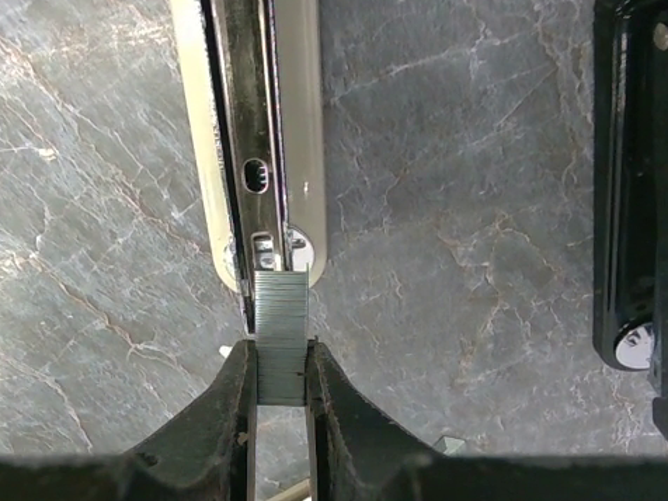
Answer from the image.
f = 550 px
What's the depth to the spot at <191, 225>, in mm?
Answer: 173mm
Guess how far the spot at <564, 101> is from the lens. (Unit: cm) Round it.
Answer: 16cm
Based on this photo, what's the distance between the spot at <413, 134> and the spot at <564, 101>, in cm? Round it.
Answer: 4cm
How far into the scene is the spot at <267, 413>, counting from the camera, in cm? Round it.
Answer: 24cm
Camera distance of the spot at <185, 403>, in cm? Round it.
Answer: 23cm
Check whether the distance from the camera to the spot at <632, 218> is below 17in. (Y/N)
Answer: Y
